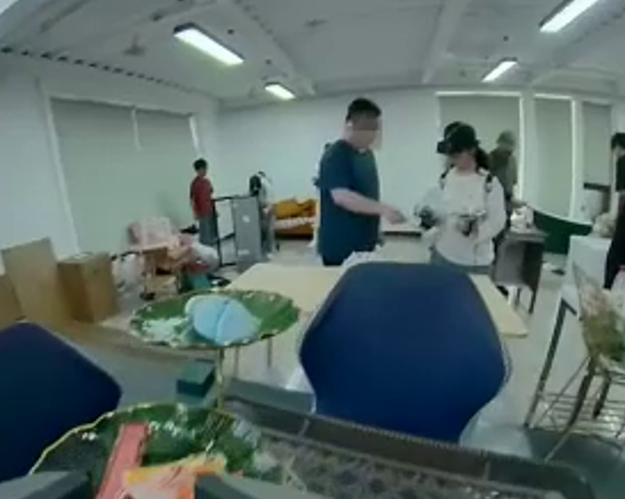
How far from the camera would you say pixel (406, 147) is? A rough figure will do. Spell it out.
six hundred fifty-nine centimetres
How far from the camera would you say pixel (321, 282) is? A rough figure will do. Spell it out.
one hundred ninety-five centimetres
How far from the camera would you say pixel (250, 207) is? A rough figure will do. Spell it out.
four hundred fifty-three centimetres
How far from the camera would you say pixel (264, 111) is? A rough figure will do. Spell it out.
six hundred sixty-five centimetres
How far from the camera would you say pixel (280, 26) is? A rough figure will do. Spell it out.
three hundred seventy centimetres
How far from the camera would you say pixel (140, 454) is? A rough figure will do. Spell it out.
twenty-three centimetres
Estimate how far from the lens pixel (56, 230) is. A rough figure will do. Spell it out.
three hundred centimetres
